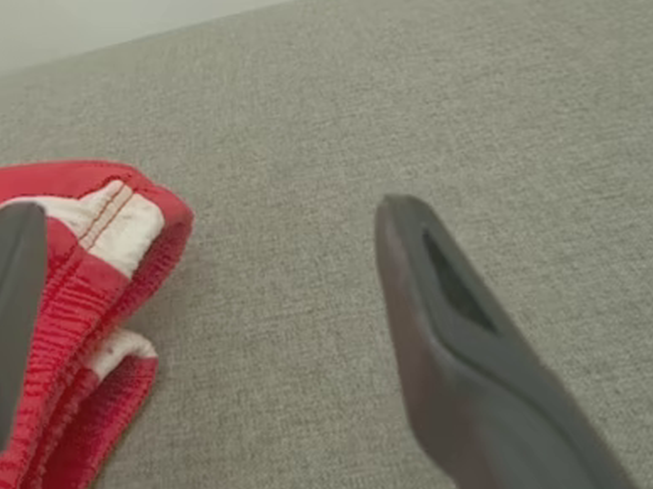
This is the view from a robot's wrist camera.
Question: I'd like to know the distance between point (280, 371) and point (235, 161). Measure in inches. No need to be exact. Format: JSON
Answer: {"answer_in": 4}

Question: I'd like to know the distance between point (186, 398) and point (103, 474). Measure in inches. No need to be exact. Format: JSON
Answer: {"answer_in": 1}

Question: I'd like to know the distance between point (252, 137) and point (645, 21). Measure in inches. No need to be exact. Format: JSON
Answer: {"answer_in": 6}

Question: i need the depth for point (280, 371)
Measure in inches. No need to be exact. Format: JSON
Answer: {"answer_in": 8}

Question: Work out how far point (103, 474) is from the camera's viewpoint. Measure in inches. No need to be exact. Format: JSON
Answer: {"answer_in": 8}

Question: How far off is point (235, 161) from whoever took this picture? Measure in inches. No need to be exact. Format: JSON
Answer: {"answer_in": 11}

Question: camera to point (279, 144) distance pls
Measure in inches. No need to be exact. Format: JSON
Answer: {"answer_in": 12}

